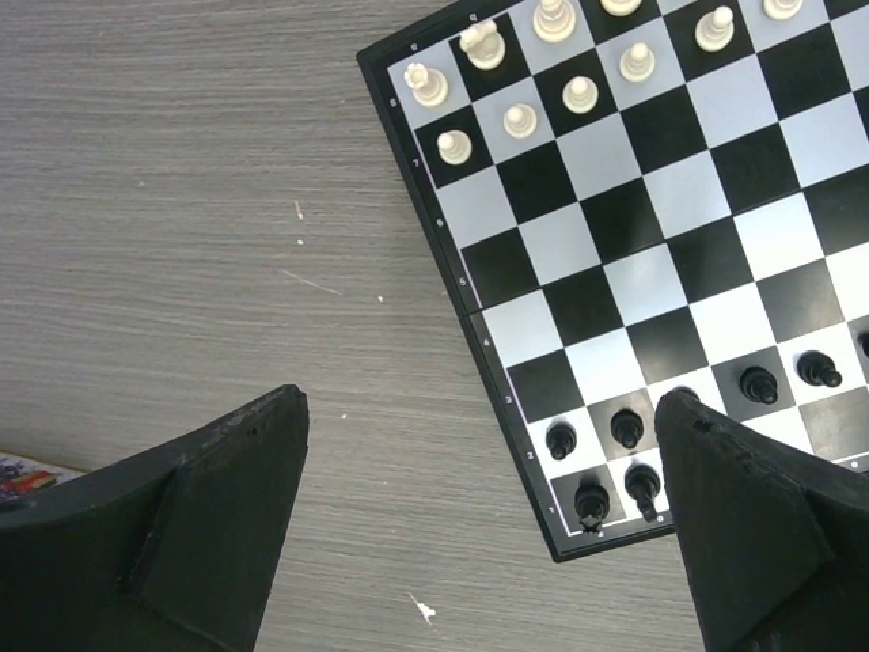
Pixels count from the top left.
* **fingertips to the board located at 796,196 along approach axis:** 133 millimeters
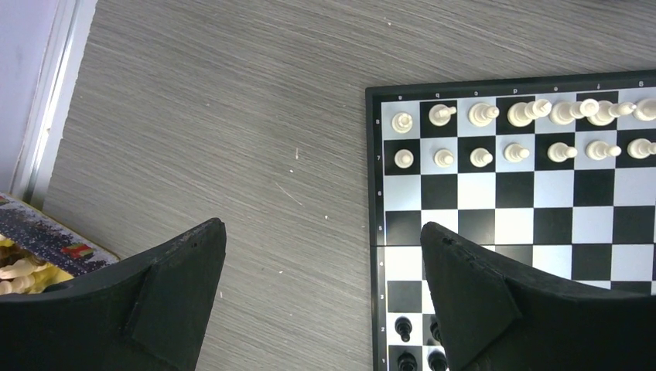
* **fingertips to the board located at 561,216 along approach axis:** 80 millimeters
